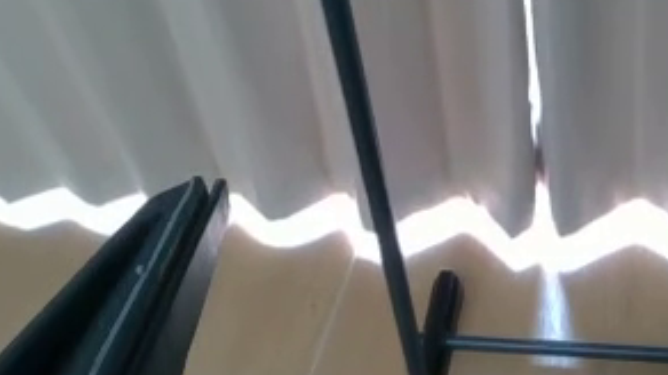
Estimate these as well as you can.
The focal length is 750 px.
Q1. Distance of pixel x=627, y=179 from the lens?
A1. 94.2 cm

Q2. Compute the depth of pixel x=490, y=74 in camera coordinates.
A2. 91.6 cm

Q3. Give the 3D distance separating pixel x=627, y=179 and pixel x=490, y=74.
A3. 23.2 cm

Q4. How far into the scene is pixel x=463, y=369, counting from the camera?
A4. 94.0 cm

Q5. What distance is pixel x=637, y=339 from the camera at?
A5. 89.5 cm

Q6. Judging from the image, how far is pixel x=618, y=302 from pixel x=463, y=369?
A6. 22.3 cm

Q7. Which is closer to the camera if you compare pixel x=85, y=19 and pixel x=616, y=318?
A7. pixel x=616, y=318

